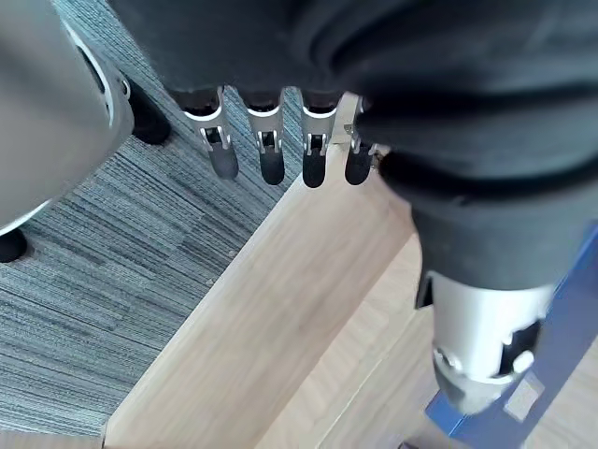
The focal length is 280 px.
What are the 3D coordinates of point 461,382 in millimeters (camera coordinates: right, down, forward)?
(37, 36, 69)

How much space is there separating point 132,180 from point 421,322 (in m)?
0.536

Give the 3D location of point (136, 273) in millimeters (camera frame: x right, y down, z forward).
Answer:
(-345, 82, 569)

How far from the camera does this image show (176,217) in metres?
0.572

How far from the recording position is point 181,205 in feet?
1.871

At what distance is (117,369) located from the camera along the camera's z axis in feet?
1.974

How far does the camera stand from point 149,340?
615mm

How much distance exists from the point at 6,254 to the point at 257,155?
18.22 inches

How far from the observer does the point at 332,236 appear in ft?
2.148

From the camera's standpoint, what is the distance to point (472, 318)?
0.199ft

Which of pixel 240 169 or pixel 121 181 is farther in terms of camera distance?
pixel 240 169

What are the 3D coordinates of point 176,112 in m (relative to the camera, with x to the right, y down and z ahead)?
(-0.245, -0.223, 0.524)

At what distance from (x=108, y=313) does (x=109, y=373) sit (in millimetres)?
141

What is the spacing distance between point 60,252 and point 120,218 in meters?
0.114

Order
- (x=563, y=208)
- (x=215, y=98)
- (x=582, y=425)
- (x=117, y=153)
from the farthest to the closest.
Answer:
(x=117, y=153) → (x=582, y=425) → (x=215, y=98) → (x=563, y=208)

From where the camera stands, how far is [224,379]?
2.093ft

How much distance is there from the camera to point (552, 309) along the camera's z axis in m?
0.302

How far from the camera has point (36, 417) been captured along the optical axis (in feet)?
1.826

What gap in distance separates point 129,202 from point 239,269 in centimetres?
24.4

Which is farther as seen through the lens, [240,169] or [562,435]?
[240,169]

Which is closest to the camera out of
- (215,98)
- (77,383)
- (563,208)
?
(563,208)

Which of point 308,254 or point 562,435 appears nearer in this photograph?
point 562,435

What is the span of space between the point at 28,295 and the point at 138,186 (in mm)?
272
